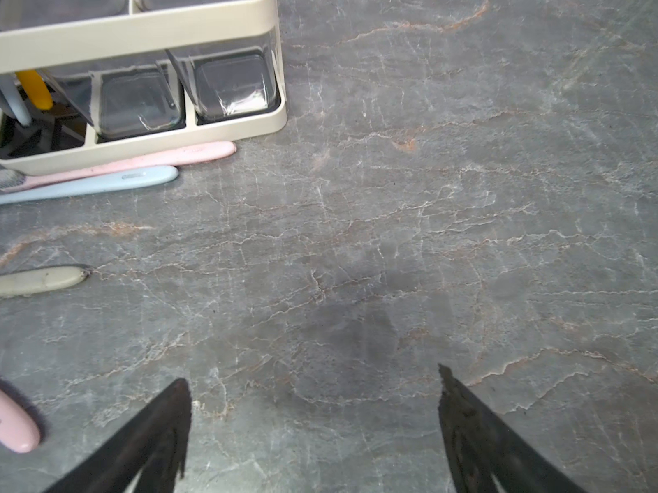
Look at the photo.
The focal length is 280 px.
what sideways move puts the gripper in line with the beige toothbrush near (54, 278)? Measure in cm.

Left by 17.9cm.

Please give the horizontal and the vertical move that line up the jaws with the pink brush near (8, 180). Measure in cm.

Left by 23.4cm, up by 3.2cm.

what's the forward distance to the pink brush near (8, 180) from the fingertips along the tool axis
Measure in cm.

14.2cm.

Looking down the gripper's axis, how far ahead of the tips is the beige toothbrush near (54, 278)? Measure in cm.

9.4cm.

